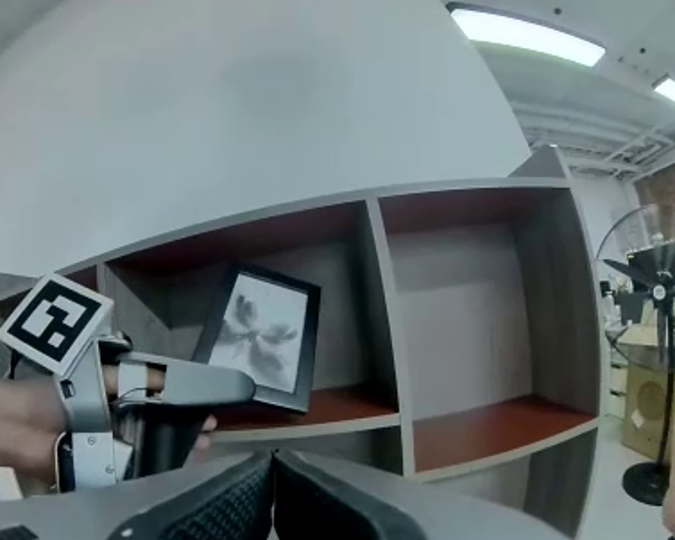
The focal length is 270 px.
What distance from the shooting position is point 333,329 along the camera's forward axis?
0.369 m

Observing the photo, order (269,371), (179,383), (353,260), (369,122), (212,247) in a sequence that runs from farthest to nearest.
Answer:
(369,122) > (353,260) > (212,247) > (269,371) > (179,383)

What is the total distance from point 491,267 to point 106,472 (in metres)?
0.491

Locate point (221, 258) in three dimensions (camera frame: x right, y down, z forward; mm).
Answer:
(-155, -19, 343)

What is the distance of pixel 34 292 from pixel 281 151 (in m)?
0.383

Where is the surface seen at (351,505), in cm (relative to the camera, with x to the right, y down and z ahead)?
(0.7, 6.2, 5.7)

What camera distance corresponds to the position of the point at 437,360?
1.207ft

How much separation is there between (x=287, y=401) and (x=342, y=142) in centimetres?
38.5

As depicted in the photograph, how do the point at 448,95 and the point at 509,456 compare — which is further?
the point at 448,95

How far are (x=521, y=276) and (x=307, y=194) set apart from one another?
0.345 m

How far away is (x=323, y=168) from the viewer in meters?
0.415

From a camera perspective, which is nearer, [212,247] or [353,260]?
[212,247]

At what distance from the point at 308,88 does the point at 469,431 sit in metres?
0.574

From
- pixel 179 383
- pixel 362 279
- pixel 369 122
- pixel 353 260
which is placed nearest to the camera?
pixel 179 383

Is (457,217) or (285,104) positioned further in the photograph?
(285,104)

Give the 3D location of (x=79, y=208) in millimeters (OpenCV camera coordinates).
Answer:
(-495, -148, 386)

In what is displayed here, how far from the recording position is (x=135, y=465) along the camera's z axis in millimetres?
128

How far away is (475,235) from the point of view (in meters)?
0.403

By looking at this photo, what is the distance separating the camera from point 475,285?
1.281 ft

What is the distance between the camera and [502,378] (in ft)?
1.212

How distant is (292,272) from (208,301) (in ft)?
0.431

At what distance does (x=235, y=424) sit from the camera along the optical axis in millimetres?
240

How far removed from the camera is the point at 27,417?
0.265 feet
